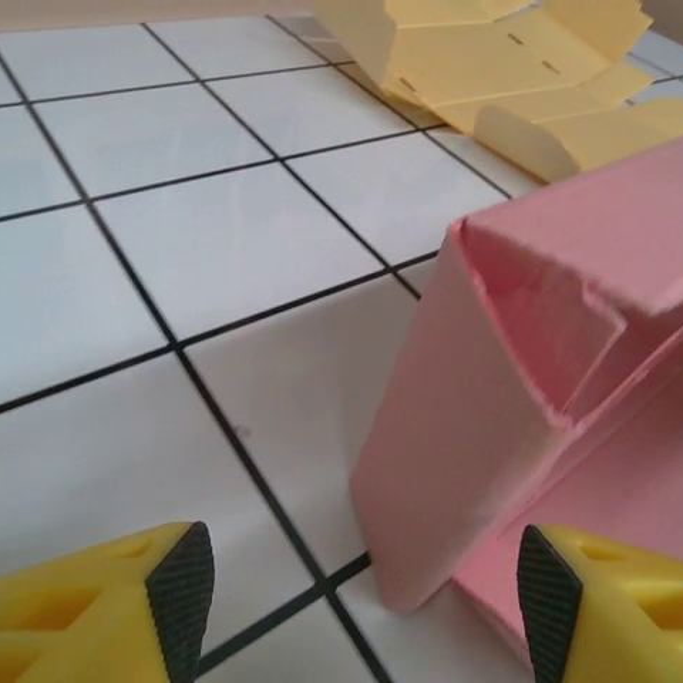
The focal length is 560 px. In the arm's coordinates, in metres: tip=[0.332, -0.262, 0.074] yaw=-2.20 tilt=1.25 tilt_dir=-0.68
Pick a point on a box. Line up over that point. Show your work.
Box: at (503, 427)
Spot straight below the gripper: (322, 667)
Offset right in the picture ≈ 0.021 m
Offset up in the picture ≈ 0.015 m
Picture right, in the arm's axes = (cos(yaw), sin(yaw)) = (cos(-2.20), sin(-2.20)) = (-0.589, -0.808)
Picture up, in the arm's axes = (-sin(yaw), cos(yaw)) = (0.808, -0.589)
Move = offset right * picture right + offset up * picture up = 0.021 * (-0.589, -0.808) + 0.015 * (0.808, -0.589) = (0.000, -0.026) m
Goal = tip + move = (0.332, -0.262) + (0.000, -0.026) = (0.332, -0.288) m
Distance to move = sqrt(0.000^2 + (-0.026)^2) = 0.026 m
Lined up before moving (within 0.02 m)? 0.026 >= 0.02, so no
